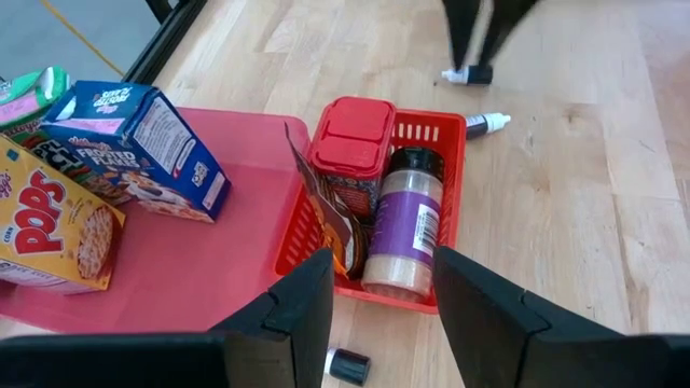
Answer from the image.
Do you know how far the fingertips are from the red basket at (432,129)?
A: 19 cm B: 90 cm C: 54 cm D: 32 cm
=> A
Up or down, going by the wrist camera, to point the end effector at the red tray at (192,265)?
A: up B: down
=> B
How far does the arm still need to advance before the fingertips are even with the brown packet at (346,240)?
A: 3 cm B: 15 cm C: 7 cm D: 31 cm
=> C
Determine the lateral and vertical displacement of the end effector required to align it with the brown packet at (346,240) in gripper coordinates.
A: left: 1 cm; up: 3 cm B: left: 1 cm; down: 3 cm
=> B
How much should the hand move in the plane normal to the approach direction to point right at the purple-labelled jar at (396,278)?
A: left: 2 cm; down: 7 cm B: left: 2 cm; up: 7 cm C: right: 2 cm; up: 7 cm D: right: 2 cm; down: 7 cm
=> D
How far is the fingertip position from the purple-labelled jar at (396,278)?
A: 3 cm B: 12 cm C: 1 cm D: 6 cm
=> B
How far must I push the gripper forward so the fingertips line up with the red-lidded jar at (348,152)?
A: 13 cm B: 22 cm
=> A
